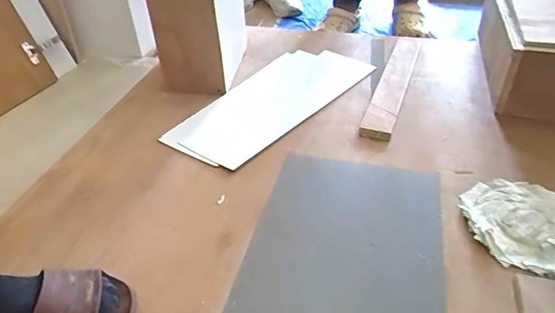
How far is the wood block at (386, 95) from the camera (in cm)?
95.2
